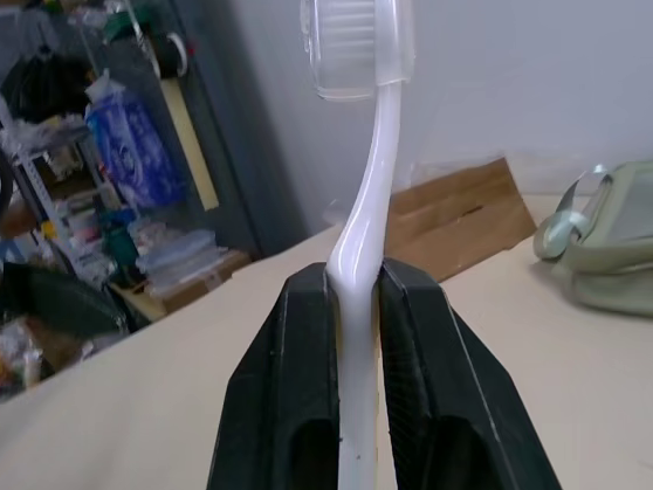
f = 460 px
Query: Depth reading at point column 426, row 237?
Result: Approximately 52.8 cm.
Query: Where along the depth axis is point column 563, row 222, counting from the camera?
Result: I'd say 42.6 cm.
Query: How far back from the lens is point column 442, row 254?
Result: Maybe 52.7 cm.
Query: Which is further into the scene, point column 365, row 303 or point column 508, row 243?
Result: Farther: point column 508, row 243
Query: Based on this photo, what's the distance between point column 442, row 254 and point column 563, row 222?
Result: They're about 13.7 cm apart.
Query: What's the spatial distance between point column 339, row 285 and point column 453, row 360?
Result: About 3.2 cm.
Query: does point column 339, row 285 exceed 4 cm in distance from the camera
Write 1 for yes and 0 for no.
Result: 1
Query: Work out how far point column 453, row 360 is from the camera's viewpoint.
Result: I'd estimate 6.3 cm.
